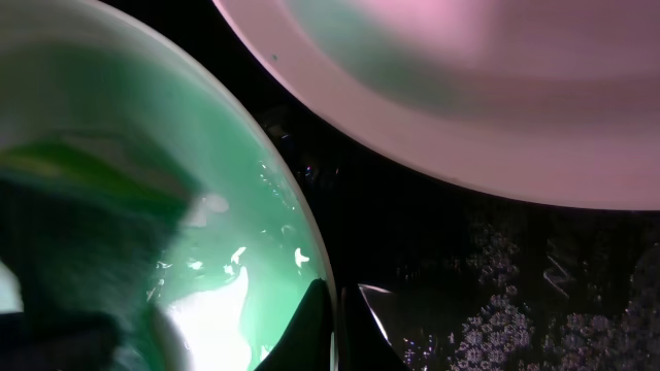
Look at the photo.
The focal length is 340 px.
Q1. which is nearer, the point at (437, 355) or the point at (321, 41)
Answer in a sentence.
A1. In the comparison between the point at (437, 355) and the point at (321, 41), the closer to the camera is the point at (321, 41).

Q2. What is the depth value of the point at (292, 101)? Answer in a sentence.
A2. The scene depth at the point at (292, 101) is 0.096 m.

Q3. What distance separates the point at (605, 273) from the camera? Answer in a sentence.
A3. The camera is separated from the point at (605, 273) by 0.091 m.

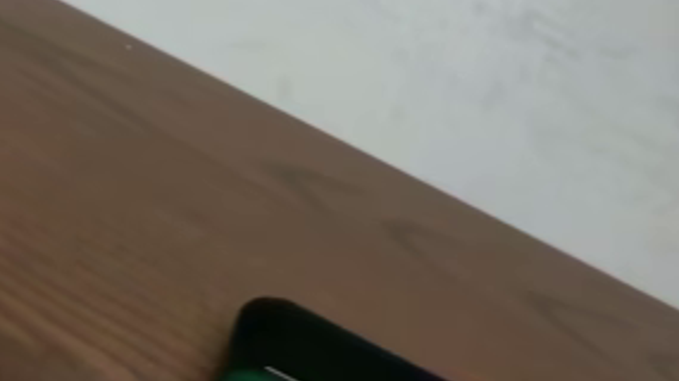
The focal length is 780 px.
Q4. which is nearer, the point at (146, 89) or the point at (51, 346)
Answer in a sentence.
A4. In the comparison between the point at (146, 89) and the point at (51, 346), the closer to the camera is the point at (51, 346).

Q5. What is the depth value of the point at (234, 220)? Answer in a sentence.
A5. The scene depth at the point at (234, 220) is 0.454 m.

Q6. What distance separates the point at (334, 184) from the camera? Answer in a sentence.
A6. The camera is separated from the point at (334, 184) by 0.551 m.

